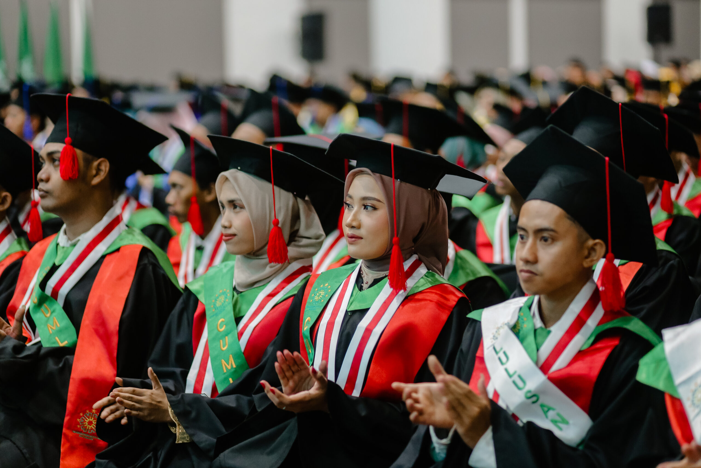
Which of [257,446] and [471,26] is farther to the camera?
[471,26]

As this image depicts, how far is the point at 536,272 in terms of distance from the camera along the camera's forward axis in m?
2.21

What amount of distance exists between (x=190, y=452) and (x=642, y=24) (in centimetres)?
1909

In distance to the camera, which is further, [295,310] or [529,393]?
[295,310]

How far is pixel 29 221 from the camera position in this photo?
3.67 m

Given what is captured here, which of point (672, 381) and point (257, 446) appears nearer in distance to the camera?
point (672, 381)

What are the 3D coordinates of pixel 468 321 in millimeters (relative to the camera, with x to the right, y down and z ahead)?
(415, 307, 2592)

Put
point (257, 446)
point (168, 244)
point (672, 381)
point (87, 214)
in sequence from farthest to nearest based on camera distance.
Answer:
point (168, 244), point (87, 214), point (257, 446), point (672, 381)

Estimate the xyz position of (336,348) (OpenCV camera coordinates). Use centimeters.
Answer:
(-5, 41, 266)

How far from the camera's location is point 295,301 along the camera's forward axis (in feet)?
9.55

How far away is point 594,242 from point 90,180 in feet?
7.51

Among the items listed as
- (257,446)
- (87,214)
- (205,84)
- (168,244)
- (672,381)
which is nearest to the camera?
(672,381)

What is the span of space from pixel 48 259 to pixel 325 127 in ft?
18.1

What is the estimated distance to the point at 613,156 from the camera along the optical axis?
3.03 meters

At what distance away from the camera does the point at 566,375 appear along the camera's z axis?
7.10ft

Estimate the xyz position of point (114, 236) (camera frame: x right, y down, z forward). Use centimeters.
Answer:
(-109, 1, 340)

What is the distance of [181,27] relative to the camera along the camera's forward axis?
1638 cm

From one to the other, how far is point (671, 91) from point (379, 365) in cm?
741

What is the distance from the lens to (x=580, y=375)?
2152 millimetres

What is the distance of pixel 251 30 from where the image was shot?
15.9 meters

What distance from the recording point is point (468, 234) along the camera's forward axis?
15.7ft

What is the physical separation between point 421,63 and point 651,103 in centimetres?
1239

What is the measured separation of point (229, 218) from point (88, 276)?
0.72m
